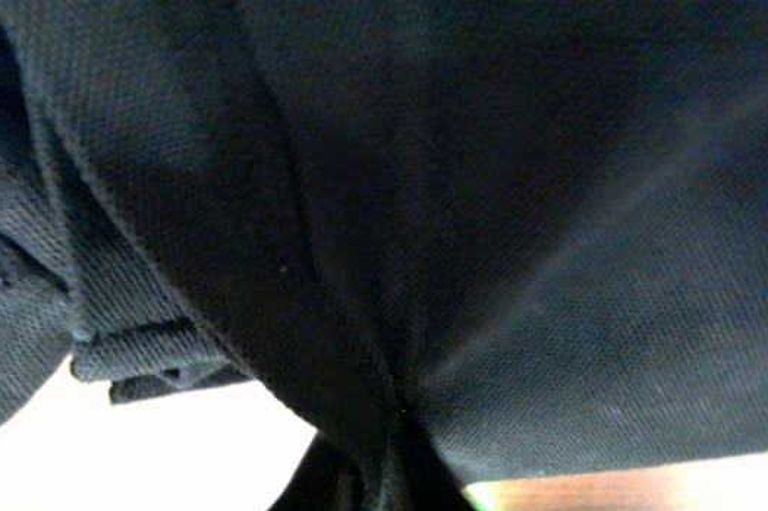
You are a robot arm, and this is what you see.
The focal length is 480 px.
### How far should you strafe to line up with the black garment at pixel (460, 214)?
From here, 0.7 inches to the right.

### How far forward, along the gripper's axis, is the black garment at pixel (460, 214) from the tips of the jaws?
It's 0.7 inches.

